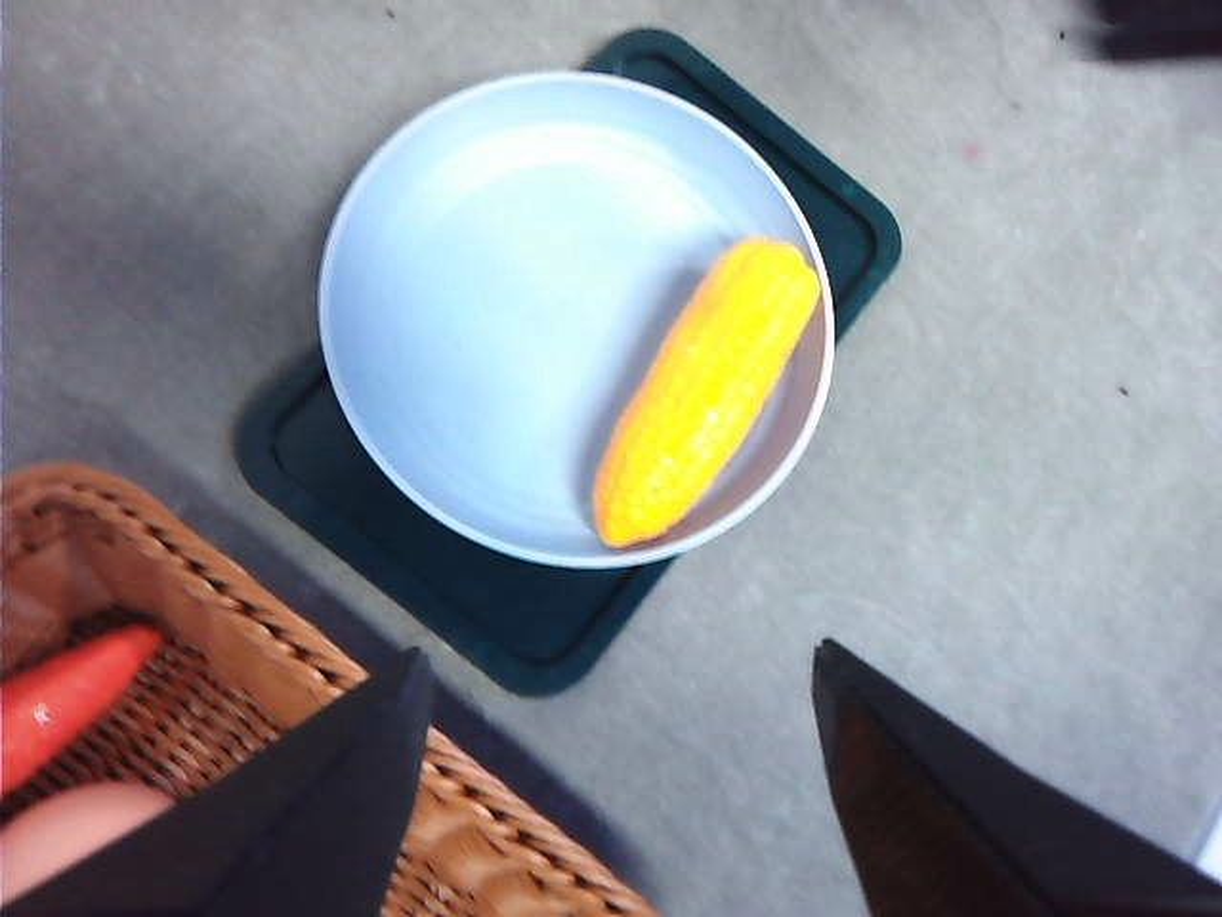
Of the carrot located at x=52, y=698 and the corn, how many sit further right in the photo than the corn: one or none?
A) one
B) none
B) none
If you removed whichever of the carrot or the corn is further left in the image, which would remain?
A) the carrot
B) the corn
B) the corn
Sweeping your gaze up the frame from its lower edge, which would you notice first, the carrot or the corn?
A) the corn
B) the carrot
B) the carrot
